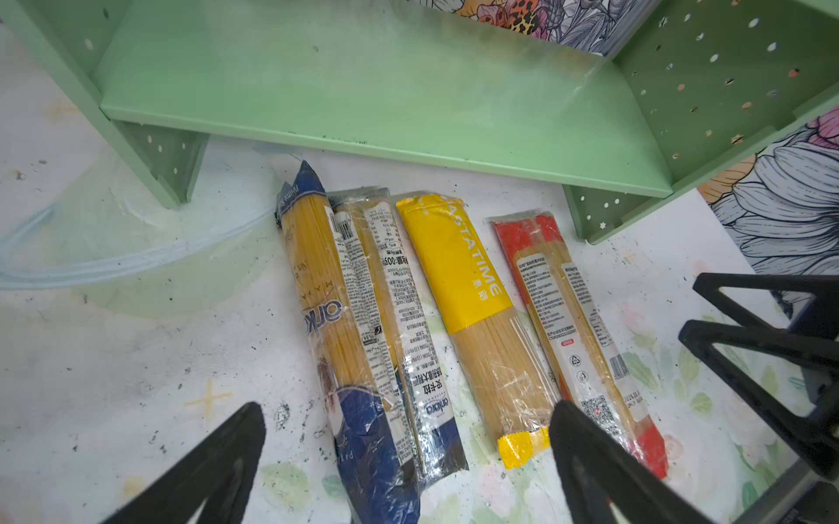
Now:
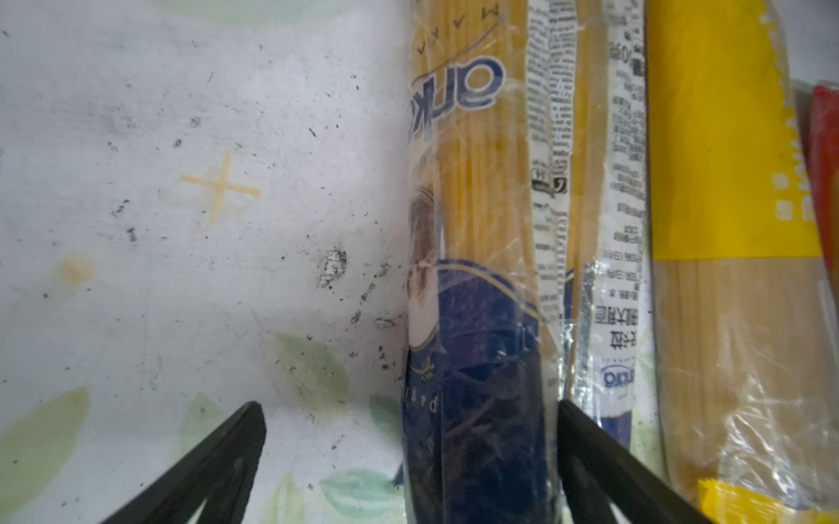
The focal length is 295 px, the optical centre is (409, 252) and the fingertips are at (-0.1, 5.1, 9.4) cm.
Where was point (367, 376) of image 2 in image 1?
[317, 469]
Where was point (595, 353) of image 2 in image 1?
[418, 400]
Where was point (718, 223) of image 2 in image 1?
[459, 312]
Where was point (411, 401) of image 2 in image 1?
[341, 462]
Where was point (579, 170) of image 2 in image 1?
[384, 320]
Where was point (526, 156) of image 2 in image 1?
[358, 334]
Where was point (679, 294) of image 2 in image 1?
[460, 349]
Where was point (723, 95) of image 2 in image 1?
[441, 255]
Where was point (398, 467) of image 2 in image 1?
[349, 516]
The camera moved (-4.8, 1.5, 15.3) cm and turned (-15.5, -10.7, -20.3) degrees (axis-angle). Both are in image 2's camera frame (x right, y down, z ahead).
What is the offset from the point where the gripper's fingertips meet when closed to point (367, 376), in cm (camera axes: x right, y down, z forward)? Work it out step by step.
In image 1: (317, 469)
Lens distortion: small, but non-square pixels can throw off triangulation
Depth by eye ~ 13.6 cm
Right of the camera ~ -1.9 cm
Down from the camera ~ 5.4 cm
From the fingertips = (right, down, depth) - fingertips = (-1.9, 5.4, 13.6) - (-0.1, 5.1, 9.4) = (-1.8, 0.3, 4.2) cm
Would the fingertips close on that exact spot? no
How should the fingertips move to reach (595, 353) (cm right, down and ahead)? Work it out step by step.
In image 1: (418, 400)
Lens distortion: small
Without the rotation = (418, 400) rotated by (15.5, 10.7, 20.3) degrees = (435, 316)
Shift in x = 435 - 595 = -160 px
Pixels from centre = 435 - 409 = 26 px
Depth = (focal length * move right - pixels from centre * move ahead) / shift = (295 * (-4.8) - 26 * 15.3) / (-160) = (-1416 - 397.8) / (-160) = -1813.8 / (-160) = 11.3 cm
Right of the camera ~ 7.1 cm
Down from the camera ~ 3.7 cm
From the fingertips = (right, down, depth) - fingertips = (7.1, 3.7, 11.3) - (-0.1, 5.1, 9.4) = (7.2, -1.4, 1.9) cm
Would the fingertips close on that exact spot? no
